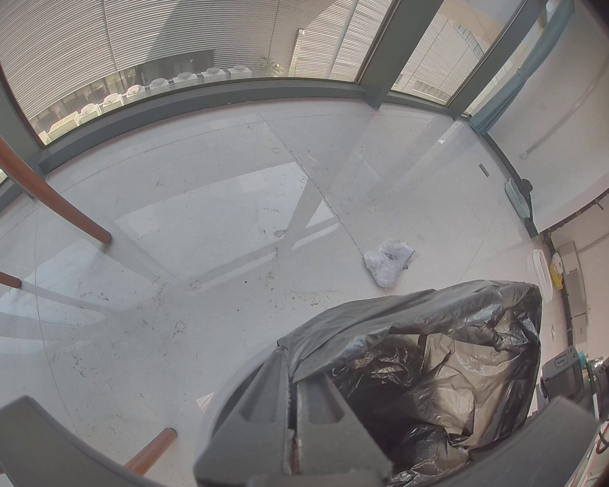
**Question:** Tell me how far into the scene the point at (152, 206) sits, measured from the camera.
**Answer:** around 36.2 centimeters

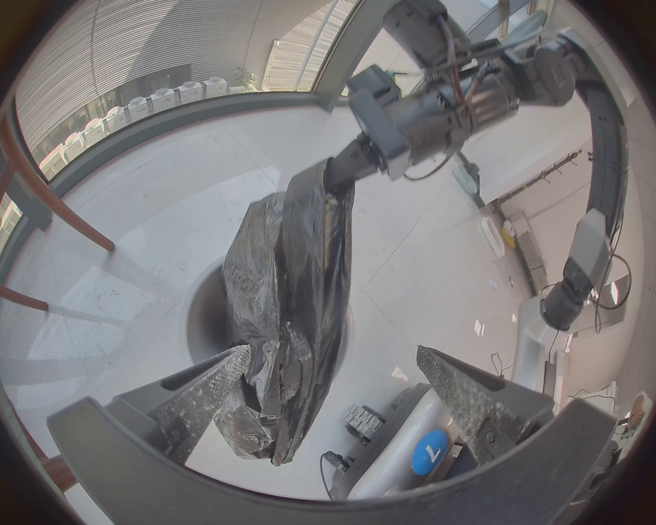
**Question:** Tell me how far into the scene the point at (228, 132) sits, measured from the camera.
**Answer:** around 55.0 centimeters

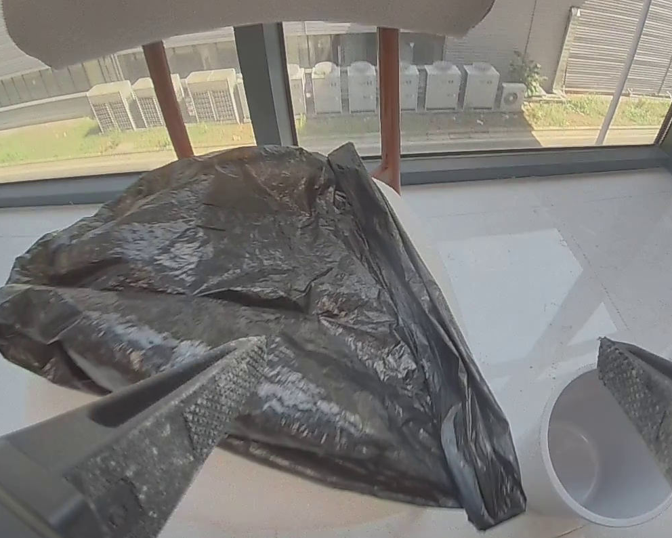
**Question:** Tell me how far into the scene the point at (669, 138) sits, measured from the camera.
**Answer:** around 90.6 centimeters

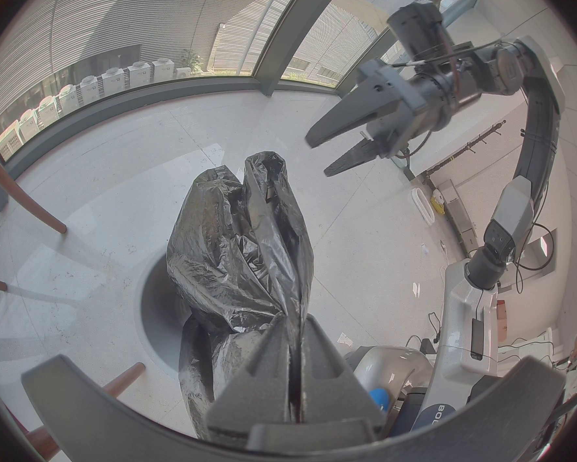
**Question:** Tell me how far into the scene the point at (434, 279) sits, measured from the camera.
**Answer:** around 117.7 centimeters

